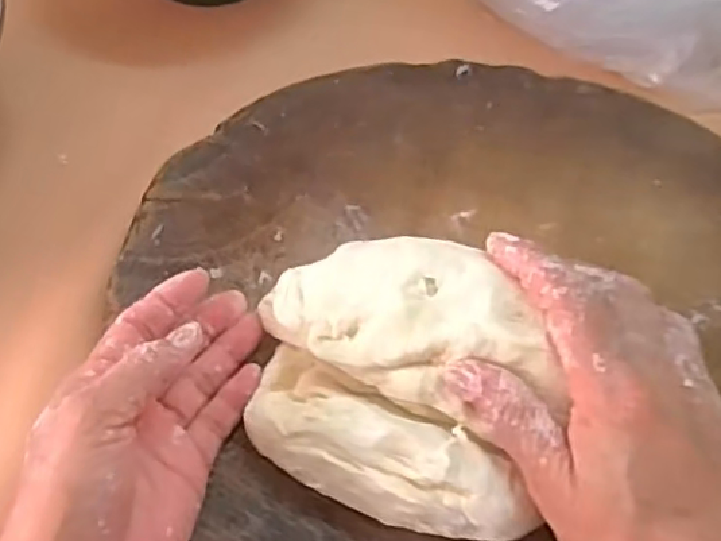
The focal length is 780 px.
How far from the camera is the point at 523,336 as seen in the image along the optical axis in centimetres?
30.6

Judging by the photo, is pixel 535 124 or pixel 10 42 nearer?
pixel 535 124

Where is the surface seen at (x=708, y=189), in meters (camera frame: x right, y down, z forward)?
(0.174, -0.044, 0.451)

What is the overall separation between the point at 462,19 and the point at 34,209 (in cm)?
33.6

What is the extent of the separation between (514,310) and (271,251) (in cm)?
14.2

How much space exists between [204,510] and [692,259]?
26.3 cm

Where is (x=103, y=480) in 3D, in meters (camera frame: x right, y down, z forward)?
(-0.091, 0.074, 0.268)

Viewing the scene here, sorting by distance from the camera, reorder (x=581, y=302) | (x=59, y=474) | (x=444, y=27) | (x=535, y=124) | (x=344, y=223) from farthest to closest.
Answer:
(x=444, y=27) → (x=535, y=124) → (x=344, y=223) → (x=581, y=302) → (x=59, y=474)

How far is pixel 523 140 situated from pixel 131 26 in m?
0.306

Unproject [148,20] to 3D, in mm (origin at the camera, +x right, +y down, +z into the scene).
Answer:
(-164, -194, 576)

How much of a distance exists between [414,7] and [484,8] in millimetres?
50

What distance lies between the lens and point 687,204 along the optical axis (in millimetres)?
443

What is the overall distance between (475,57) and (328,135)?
0.164 meters

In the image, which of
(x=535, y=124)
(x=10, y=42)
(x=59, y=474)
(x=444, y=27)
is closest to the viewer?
(x=59, y=474)

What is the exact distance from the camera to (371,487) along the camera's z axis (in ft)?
1.012

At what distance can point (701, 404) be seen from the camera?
0.991ft

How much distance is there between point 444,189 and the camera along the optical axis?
0.439 metres

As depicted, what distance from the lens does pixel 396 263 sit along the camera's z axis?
1.068 feet

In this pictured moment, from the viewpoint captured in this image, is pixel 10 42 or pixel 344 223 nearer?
pixel 344 223

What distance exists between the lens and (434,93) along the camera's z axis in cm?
48.2

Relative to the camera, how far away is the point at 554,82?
493 millimetres

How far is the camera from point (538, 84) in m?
0.493

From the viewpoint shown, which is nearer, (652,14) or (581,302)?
(581,302)
